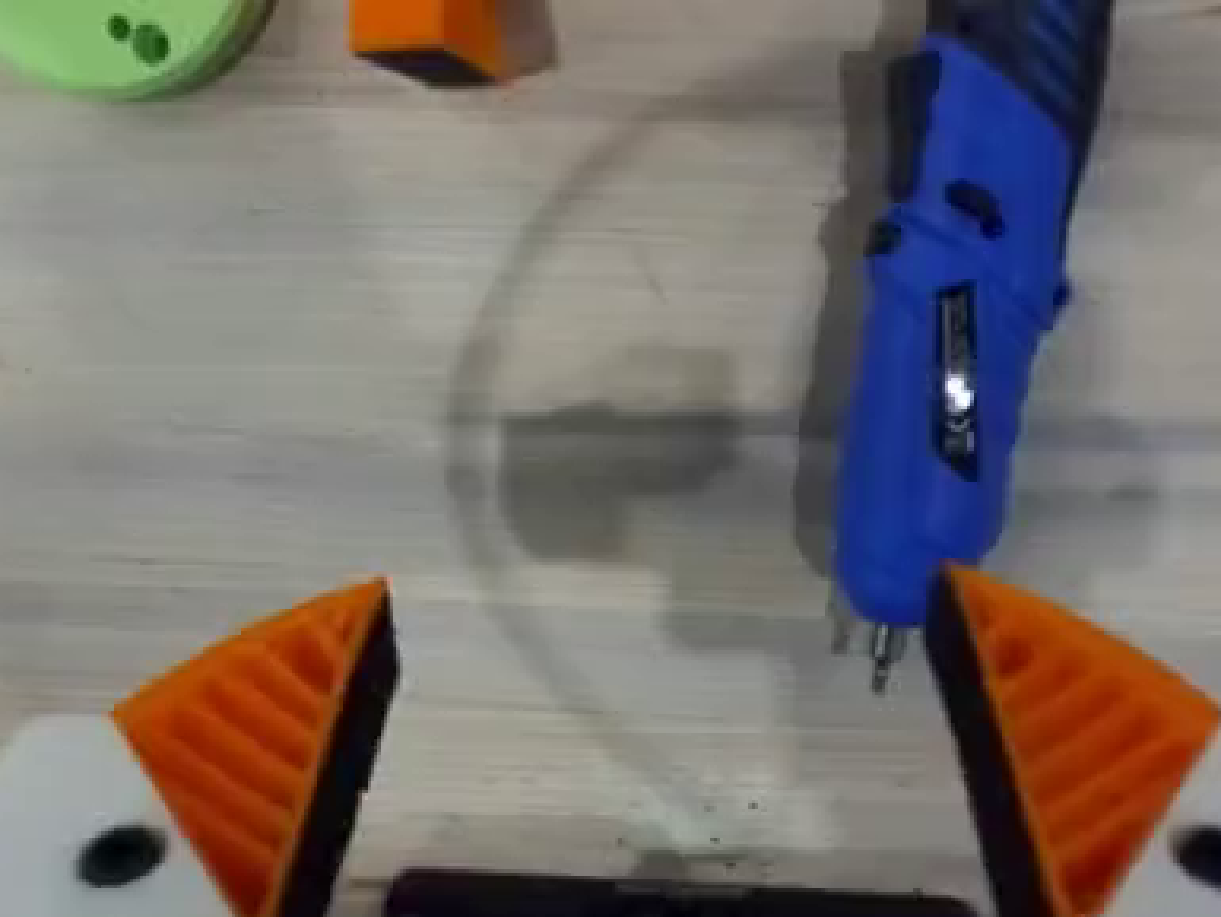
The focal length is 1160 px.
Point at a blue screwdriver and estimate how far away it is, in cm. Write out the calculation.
Pixel: (997, 80)
Edges: (861, 328), (1034, 351)
Size in pixels = sqrt((1034 - 861)**2 + (351 - 328)**2) = 175 px
Actual size ~ 4.5 cm
Depth = focal length * actual size / size in pixels = 1160 * 4.5 / 175 = 29.8 cm
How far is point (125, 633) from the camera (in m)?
0.376
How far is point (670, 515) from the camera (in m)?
0.356
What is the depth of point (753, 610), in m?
0.364
